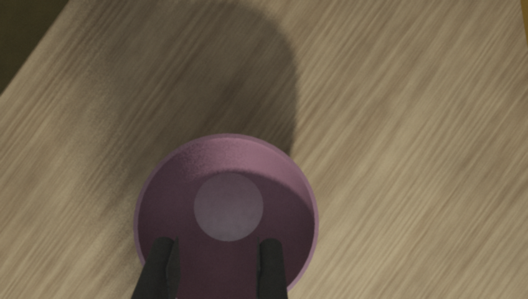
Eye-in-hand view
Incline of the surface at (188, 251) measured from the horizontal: 55°
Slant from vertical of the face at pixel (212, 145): 20°
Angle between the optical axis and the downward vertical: 6°
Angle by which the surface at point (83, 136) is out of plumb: 90°
